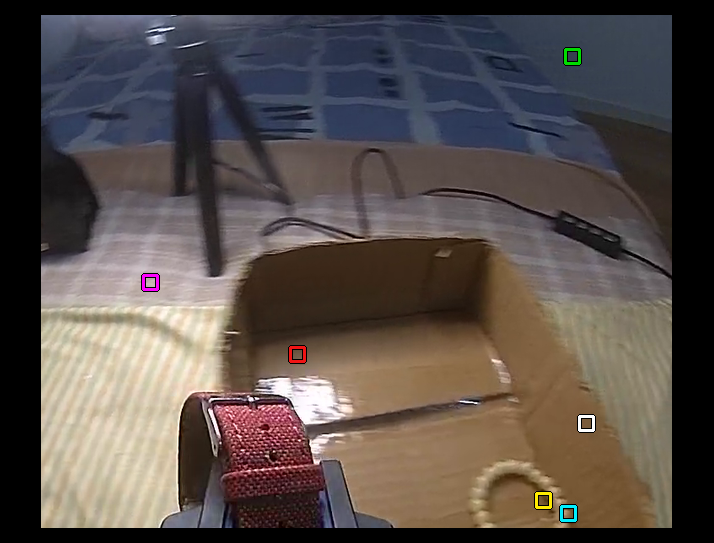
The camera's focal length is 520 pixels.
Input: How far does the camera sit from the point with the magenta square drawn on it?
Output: 15.0 inches
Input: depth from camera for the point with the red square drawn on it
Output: 12.8 inches
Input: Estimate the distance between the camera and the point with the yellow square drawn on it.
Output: 10.2 inches
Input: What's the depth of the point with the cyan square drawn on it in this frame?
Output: 9.6 inches
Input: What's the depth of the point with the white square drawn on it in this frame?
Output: 9.6 inches
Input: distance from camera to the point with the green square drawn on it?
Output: 61.4 inches
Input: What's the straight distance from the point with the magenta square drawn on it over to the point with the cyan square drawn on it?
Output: 13.1 inches
